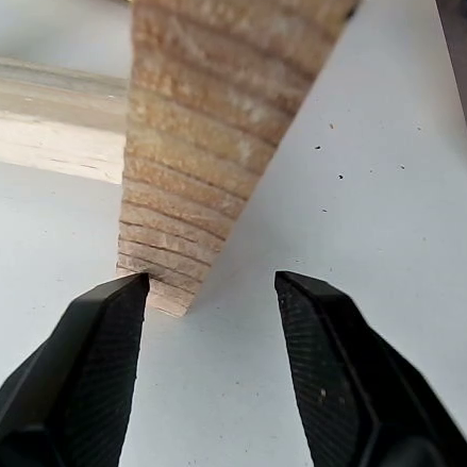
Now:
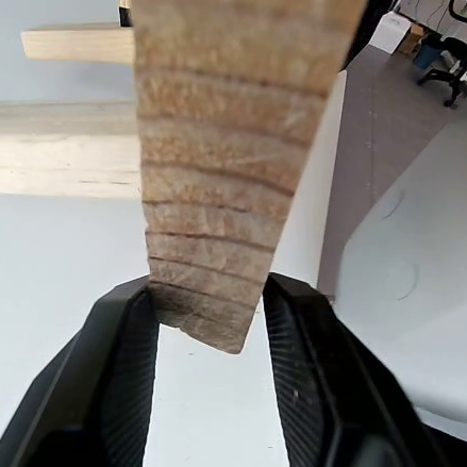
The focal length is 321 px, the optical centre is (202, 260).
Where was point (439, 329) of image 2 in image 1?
out of view
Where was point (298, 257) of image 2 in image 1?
[434, 119]
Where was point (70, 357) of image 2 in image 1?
on the gripper
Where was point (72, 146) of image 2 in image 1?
moved
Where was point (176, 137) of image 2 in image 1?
moved
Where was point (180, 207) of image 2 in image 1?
moved
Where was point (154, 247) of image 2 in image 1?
moved
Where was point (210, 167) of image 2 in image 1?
moved
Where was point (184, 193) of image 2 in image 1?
moved
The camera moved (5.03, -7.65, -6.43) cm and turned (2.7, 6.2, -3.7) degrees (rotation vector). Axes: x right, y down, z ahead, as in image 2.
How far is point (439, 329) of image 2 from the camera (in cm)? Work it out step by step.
Same point in image 1: out of view, so can't triangulate
Depth ≈ 14.5 cm
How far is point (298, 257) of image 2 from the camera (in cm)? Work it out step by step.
Same point in image 1: (434, 119)
Lens distortion: small
With the camera's turn undone = (434, 119) rotated by (-2.7, -6.2, 3.7) degrees = (389, 158)
Shift in y = 158 - 257 = -99 px
Pixels from centre = 158 - 260 = -102 px
Depth = (focal length · move down - pixels from centre · move ahead) / shift = (321 · (-7.65) - (-102) · (-6.43)) / (-99) = (-2455.65 - 655.86) / (-99) = -3111.51 / (-99) = 31.4 cm
